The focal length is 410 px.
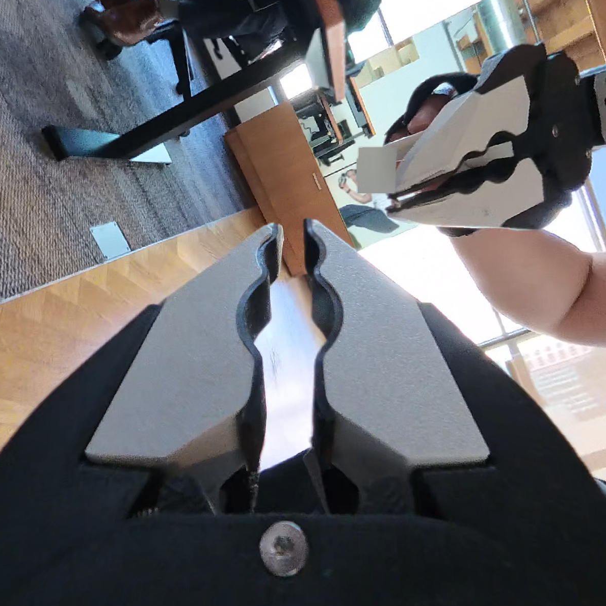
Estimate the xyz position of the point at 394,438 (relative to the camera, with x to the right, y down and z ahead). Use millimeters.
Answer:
(15, 21, 70)

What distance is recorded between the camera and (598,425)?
3.218 m

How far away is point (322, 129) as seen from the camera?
10.674ft

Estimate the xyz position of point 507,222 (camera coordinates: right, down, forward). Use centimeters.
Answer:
(9.7, -4.0, 19.4)

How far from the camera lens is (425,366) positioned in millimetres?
81

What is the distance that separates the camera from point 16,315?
0.643 metres

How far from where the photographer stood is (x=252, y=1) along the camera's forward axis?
763 millimetres

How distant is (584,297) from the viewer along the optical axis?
0.409 metres

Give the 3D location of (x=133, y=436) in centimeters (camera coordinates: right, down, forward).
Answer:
(-2.8, 2.1, 6.9)

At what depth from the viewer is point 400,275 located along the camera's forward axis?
3134 mm

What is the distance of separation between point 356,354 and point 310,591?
0.136 ft

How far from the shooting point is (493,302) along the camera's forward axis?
0.426 meters

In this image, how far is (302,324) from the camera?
2.320 metres

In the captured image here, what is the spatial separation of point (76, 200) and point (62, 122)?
220 mm
